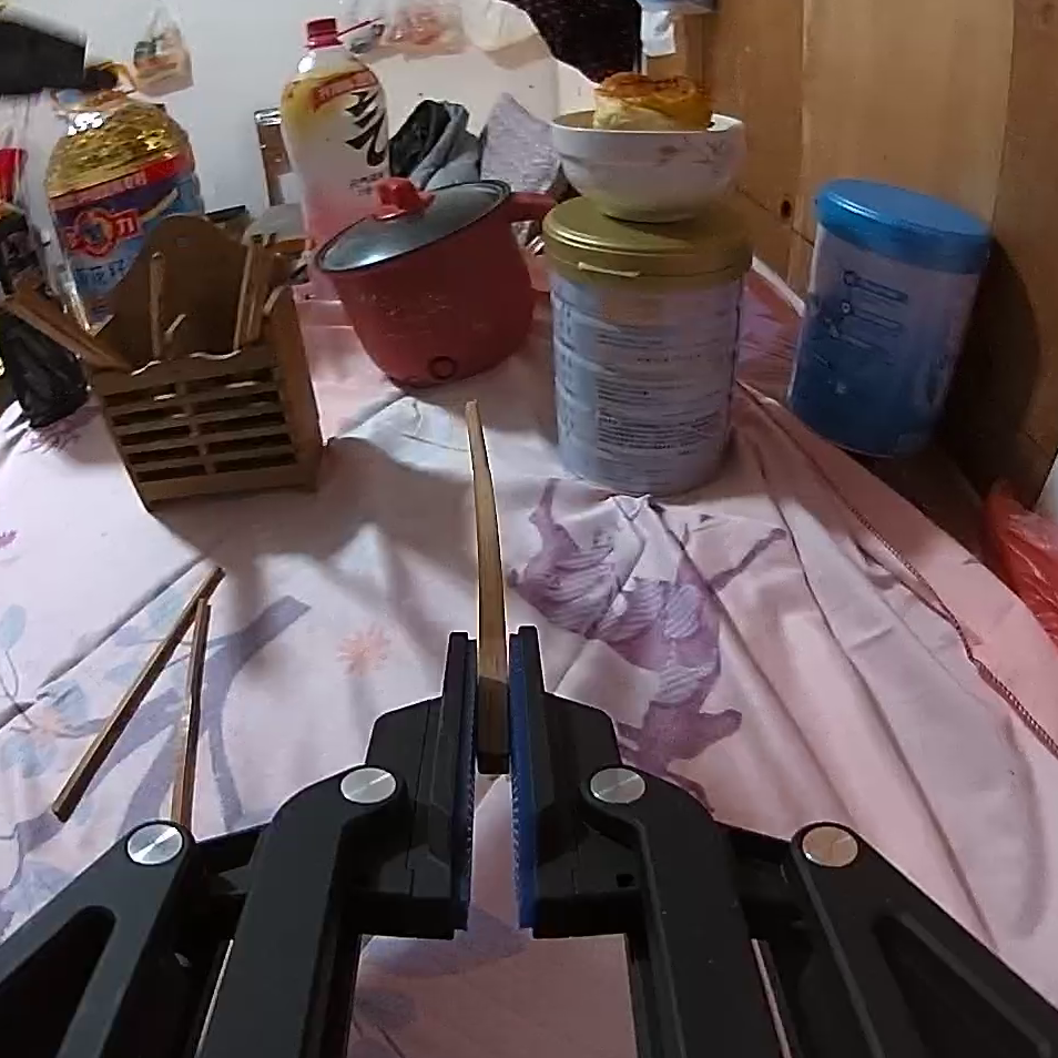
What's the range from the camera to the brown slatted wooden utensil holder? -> 43.4 cm
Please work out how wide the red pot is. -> 18.1 cm
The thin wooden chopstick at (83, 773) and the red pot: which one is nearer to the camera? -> The thin wooden chopstick
